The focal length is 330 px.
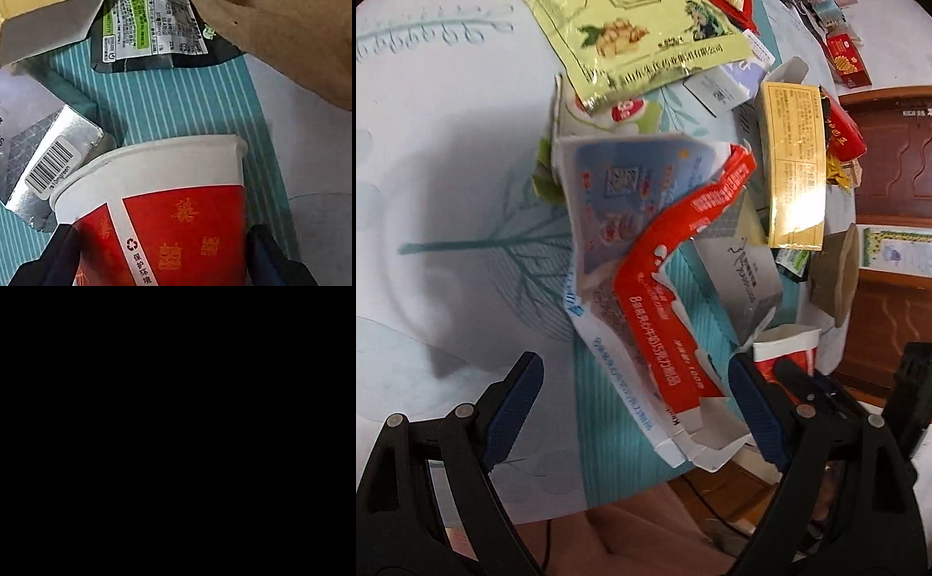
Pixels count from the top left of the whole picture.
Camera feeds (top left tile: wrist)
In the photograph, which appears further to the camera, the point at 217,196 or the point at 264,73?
the point at 264,73

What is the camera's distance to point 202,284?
0.090m

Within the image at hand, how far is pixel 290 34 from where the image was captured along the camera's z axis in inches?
3.32

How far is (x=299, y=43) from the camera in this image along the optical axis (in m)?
0.084

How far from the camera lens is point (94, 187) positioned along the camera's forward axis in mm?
97

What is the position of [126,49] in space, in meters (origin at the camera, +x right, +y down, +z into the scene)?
(-0.021, -0.040, 0.136)

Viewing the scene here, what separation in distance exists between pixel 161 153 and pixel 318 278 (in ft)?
0.268

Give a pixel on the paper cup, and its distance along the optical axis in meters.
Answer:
(163, 250), 0.090 meters

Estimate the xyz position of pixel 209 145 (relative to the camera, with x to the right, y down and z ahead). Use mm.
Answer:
(9, 1, 93)

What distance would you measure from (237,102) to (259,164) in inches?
1.03

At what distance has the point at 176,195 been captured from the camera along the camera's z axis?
9.1 centimetres

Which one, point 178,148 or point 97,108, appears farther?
point 97,108

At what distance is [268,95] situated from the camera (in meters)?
0.129

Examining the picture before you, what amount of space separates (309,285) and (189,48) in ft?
0.326

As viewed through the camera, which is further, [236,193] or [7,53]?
[7,53]

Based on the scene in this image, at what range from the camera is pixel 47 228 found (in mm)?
137

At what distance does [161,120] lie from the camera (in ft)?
0.457

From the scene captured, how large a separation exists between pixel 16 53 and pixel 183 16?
7.6 cm
